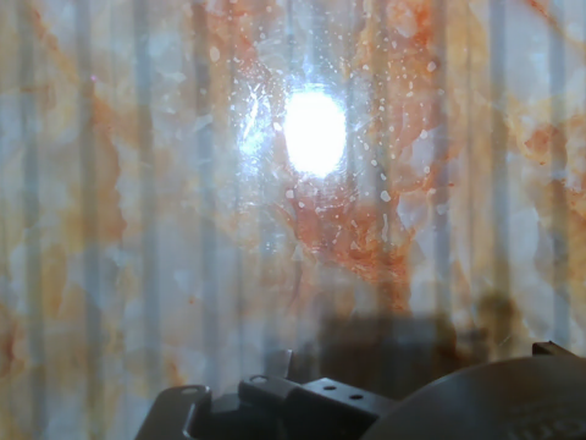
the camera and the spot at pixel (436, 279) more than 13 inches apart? Yes
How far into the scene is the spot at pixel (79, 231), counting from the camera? About 17.2 inches
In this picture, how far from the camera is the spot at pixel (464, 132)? About 16.6 inches
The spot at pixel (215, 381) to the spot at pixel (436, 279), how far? About 7.5 inches
